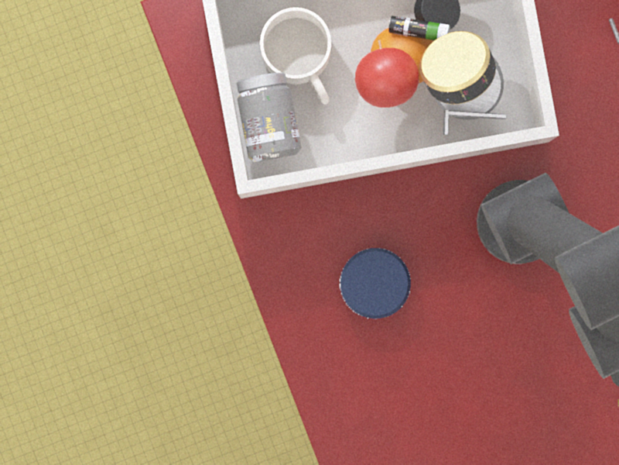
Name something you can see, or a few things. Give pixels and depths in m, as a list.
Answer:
- can (457,67): 2.845 m
- battery (417,28): 2.892 m

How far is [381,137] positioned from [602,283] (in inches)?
28.79

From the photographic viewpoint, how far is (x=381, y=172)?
117.34 inches

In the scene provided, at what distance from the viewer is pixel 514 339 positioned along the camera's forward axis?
2979 millimetres

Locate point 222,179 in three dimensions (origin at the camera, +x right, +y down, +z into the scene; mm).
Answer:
(-106, -64, 2984)

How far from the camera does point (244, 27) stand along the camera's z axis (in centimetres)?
298.6

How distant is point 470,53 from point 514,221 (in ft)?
0.72

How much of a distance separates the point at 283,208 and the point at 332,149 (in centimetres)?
9.3

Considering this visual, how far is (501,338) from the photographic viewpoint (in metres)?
2.98

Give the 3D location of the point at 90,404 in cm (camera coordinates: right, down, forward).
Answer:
(-34.6, 27.2, 387.7)

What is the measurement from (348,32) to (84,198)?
3.294ft

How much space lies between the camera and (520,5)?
289.9 centimetres

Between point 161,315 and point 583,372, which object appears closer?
point 583,372

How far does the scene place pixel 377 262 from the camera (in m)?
2.95

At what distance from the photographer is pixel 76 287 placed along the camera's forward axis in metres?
3.88

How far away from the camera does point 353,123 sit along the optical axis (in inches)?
117.44

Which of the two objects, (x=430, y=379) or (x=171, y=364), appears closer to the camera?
(x=430, y=379)

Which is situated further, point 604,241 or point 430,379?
point 430,379
